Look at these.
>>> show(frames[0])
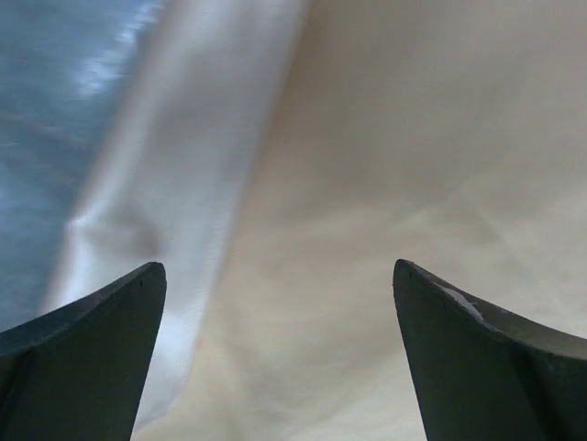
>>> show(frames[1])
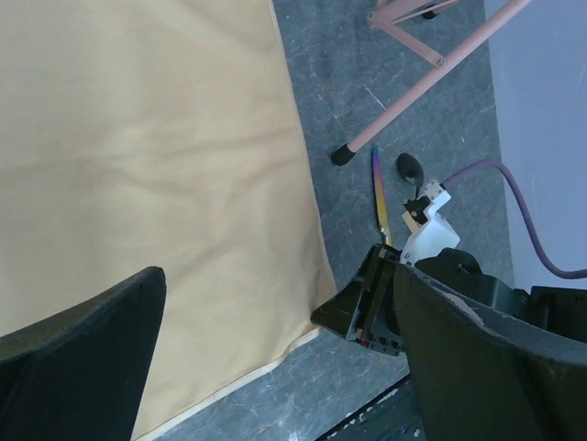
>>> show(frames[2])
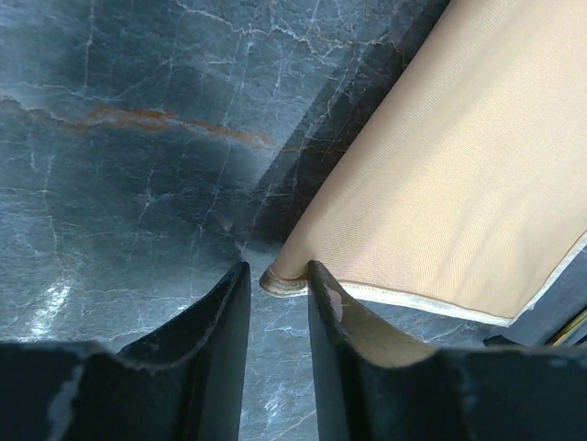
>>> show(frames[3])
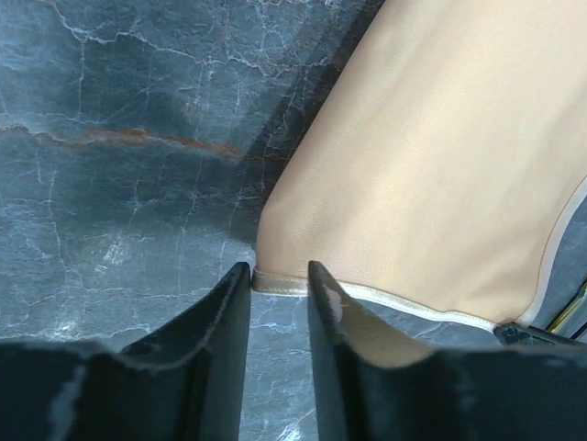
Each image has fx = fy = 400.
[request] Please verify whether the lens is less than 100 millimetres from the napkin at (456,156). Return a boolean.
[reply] false
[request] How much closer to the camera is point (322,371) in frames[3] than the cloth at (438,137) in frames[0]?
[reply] 56 millimetres
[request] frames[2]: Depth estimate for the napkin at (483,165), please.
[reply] about 178 millimetres
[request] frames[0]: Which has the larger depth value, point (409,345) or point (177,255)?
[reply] point (177,255)
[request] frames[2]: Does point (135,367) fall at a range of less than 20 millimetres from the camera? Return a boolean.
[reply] false
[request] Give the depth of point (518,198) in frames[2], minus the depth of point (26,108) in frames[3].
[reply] 95 millimetres
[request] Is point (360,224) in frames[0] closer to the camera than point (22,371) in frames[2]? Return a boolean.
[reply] false
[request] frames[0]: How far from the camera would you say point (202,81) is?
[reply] about 131 millimetres
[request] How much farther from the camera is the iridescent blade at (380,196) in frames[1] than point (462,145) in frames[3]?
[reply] 336 millimetres
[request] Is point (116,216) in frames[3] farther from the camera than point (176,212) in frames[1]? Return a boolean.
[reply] false
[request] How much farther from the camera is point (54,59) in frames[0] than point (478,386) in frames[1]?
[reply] 39 millimetres
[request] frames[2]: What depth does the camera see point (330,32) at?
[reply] about 116 millimetres
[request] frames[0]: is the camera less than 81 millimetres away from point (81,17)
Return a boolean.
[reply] false
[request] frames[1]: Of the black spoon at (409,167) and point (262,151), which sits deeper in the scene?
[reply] the black spoon at (409,167)
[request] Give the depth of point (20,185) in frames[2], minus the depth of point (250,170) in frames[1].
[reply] -307 millimetres
